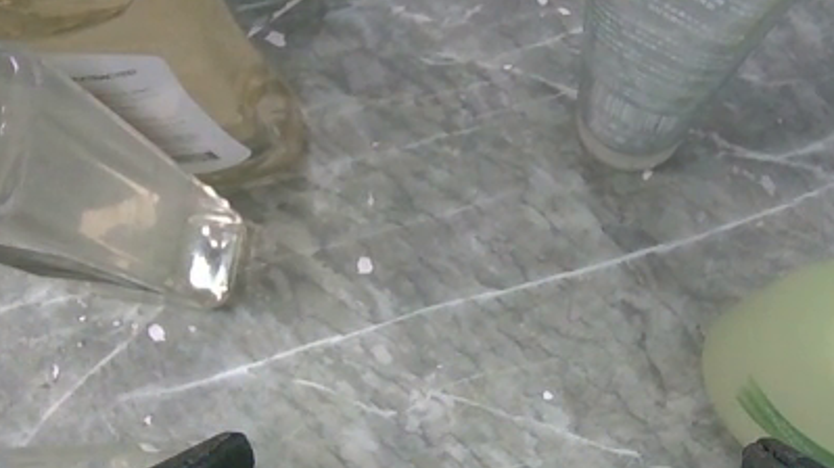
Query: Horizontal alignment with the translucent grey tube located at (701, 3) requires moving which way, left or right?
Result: I'm going with right.
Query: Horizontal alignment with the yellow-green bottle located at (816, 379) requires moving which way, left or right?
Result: I'm going with right.
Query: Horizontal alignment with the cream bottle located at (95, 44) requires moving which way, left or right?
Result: I'm going with left.
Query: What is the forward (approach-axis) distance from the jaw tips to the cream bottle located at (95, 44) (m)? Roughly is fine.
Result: Around 0.13 meters forward.
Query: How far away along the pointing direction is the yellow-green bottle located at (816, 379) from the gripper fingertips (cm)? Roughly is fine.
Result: 6 centimeters from the fingertips.
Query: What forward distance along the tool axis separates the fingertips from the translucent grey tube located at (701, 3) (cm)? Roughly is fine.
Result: Roughly 15 centimeters ahead of the tips.
